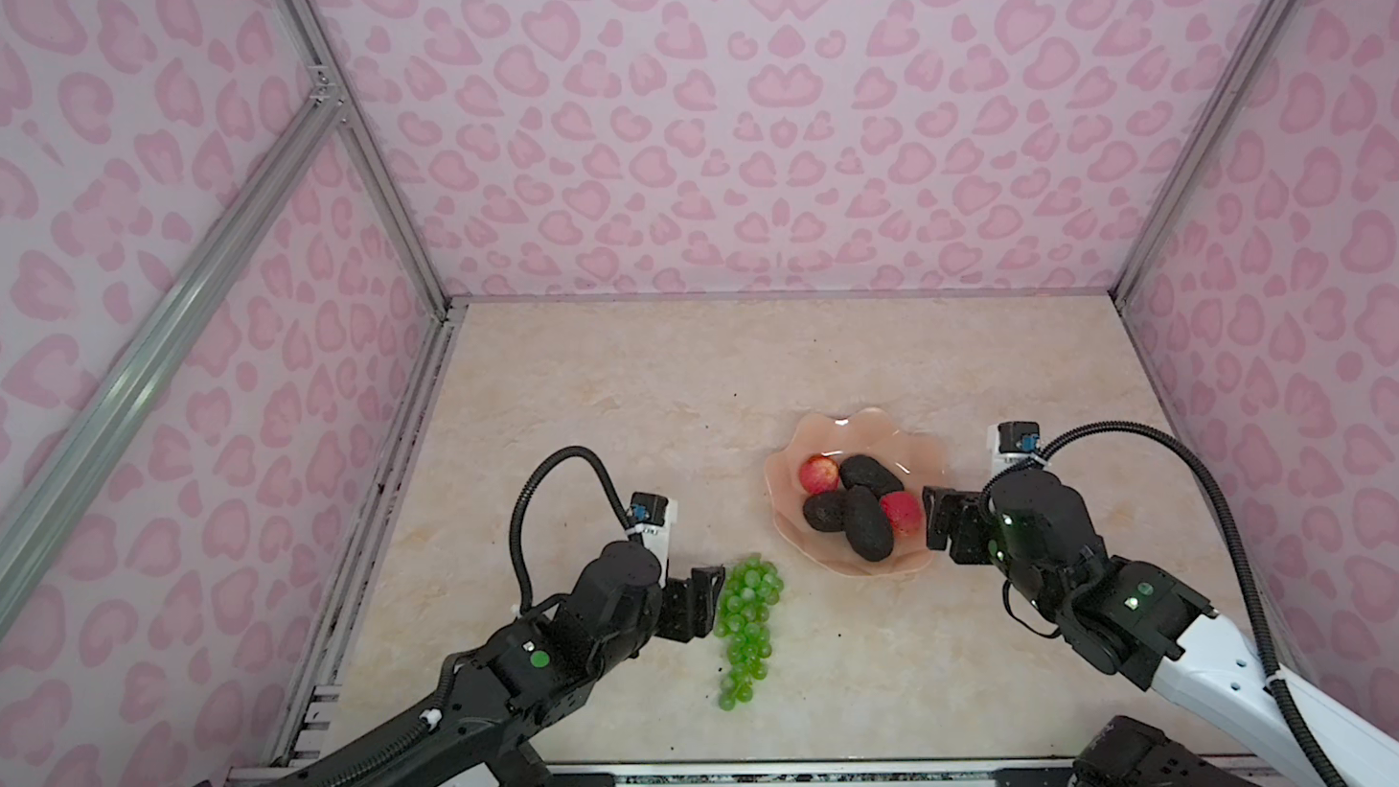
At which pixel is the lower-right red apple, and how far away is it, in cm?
(905, 515), 90.0 cm
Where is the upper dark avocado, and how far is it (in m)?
(824, 511), 0.916 m
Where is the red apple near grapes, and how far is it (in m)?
(818, 473), 0.946 m
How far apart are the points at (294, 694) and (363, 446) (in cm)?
33.7
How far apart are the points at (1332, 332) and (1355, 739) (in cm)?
57.2
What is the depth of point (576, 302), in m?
1.247
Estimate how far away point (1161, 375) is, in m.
1.173
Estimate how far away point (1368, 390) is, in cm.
80.2
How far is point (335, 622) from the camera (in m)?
0.930
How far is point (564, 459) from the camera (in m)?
0.627
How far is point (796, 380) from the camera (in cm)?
112.7
